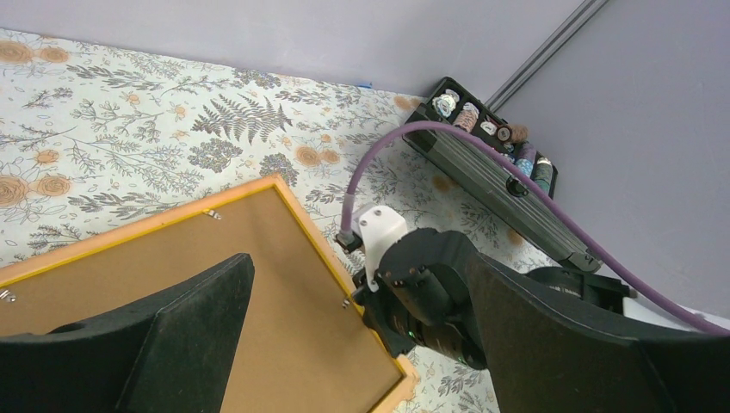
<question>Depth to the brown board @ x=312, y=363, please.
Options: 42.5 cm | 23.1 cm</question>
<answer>42.5 cm</answer>
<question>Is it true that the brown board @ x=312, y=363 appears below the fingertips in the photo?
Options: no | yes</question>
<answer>yes</answer>
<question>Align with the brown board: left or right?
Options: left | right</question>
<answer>left</answer>
